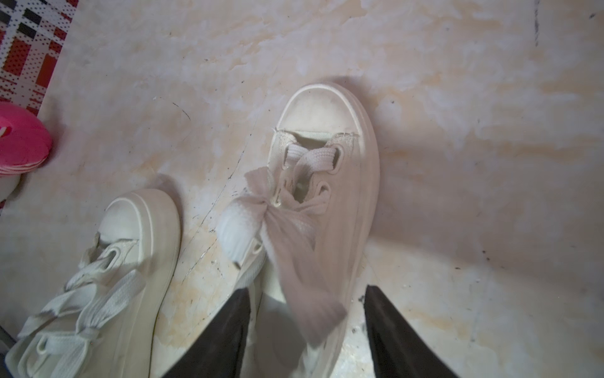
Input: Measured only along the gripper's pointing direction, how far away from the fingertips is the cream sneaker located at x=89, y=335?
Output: Approx. 4.4 centimeters
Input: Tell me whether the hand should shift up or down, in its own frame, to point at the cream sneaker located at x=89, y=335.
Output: Down
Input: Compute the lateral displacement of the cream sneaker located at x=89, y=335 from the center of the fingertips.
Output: 18.4 centimeters left
